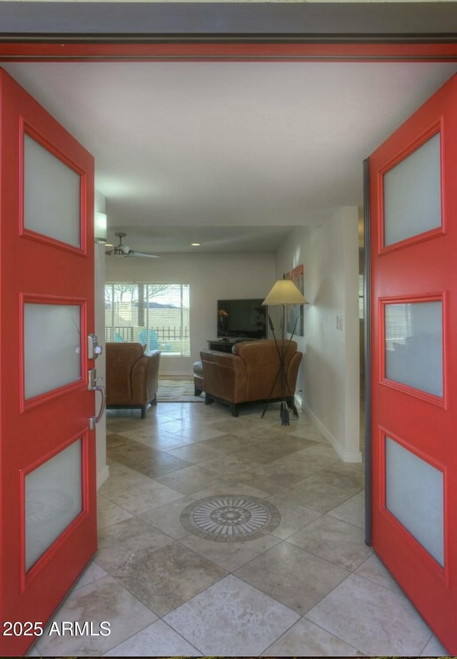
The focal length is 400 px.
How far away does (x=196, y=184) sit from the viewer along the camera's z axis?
8.46ft

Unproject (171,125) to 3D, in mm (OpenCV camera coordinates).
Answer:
(-256, -921, 1780)

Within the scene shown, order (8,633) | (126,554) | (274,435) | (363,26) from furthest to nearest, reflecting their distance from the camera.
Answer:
(274,435)
(126,554)
(8,633)
(363,26)

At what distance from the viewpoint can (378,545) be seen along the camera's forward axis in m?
1.97

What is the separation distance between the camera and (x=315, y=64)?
136 cm

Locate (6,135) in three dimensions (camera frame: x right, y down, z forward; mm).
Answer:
(-721, -631, 1282)

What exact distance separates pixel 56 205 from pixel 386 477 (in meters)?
1.96

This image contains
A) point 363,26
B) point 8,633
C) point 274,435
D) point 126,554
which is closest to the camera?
point 363,26

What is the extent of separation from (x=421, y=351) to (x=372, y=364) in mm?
431

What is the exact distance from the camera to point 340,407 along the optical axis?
3502 millimetres

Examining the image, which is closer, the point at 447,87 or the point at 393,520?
the point at 447,87

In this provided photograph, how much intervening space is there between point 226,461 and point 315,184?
7.54ft

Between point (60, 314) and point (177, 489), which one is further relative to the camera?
point (177, 489)

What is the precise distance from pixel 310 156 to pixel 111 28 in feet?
4.49

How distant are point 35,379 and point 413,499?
1616mm

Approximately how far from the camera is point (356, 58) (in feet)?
3.73

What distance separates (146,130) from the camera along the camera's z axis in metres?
1.84

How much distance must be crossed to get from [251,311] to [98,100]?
6.13 metres

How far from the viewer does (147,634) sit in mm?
1479

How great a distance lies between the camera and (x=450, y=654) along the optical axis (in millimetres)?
1354

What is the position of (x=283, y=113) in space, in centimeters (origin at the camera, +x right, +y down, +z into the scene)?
(23, -92, 168)

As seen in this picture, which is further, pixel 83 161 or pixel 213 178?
pixel 213 178

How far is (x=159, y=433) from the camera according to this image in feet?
13.8
